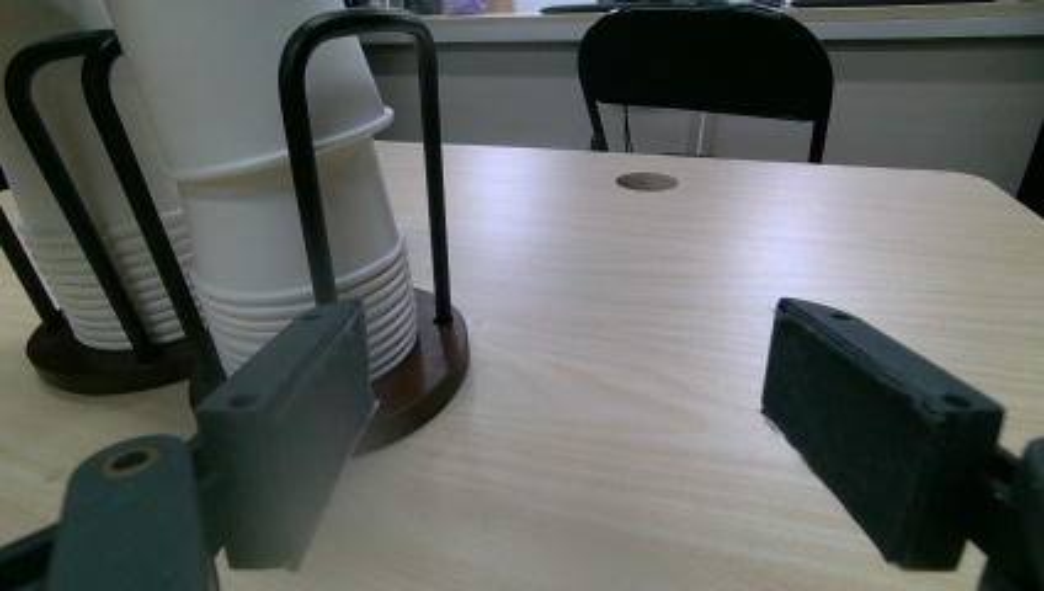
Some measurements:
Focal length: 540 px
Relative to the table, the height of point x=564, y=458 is 0 millimeters.
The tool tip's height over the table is 73 millimeters.
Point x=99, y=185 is 79 millimeters above the table.
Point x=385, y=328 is 32 millimeters above the table.
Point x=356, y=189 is 82 millimeters above the table.
